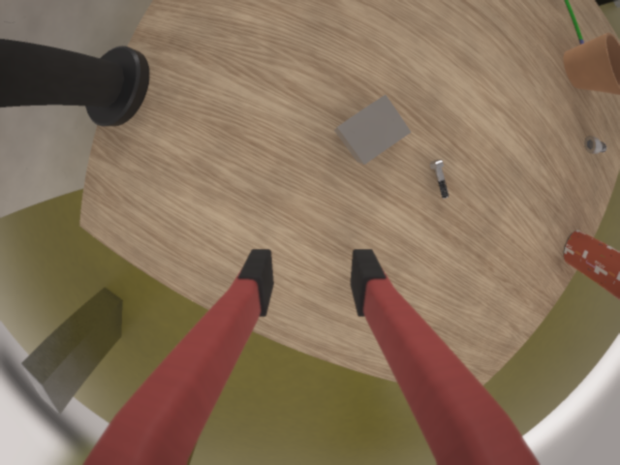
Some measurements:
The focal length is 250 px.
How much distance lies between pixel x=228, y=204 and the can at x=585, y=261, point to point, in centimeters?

44.9 cm

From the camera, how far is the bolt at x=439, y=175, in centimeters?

20.6 cm

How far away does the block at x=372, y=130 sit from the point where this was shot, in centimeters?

17.2 cm

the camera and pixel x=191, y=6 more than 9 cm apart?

Yes

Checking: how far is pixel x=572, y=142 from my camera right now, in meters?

0.187 m

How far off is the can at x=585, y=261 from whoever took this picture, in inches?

7.4 in

